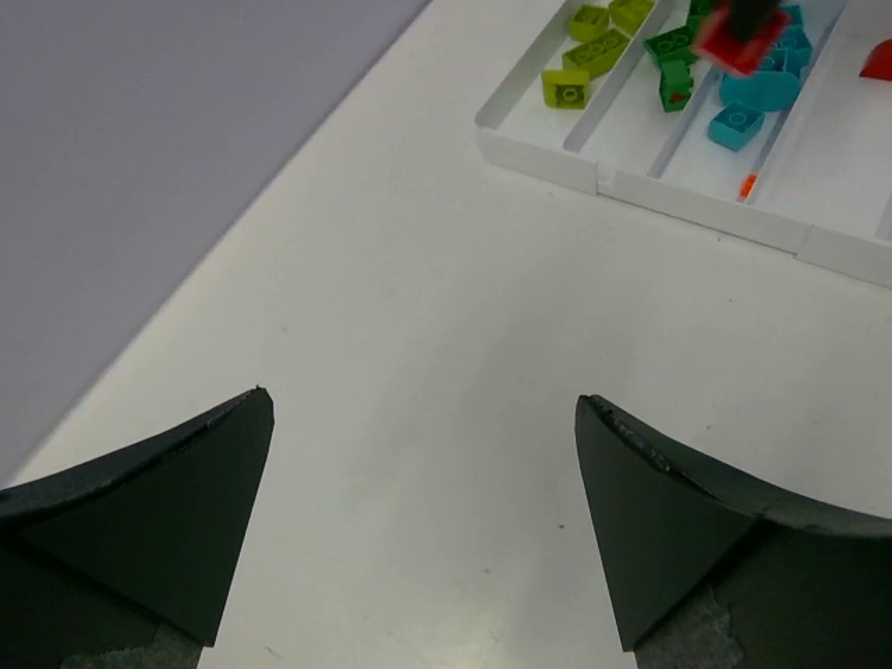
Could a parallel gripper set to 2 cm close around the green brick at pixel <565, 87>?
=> No
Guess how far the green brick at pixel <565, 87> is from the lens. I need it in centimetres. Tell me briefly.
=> The estimated depth of the green brick at pixel <565, 87> from the camera is 53.0 cm.
